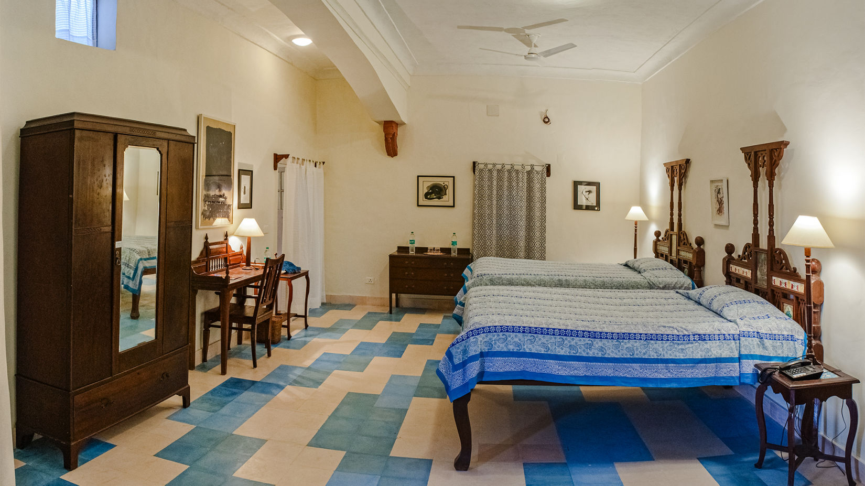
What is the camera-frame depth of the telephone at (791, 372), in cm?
257.4
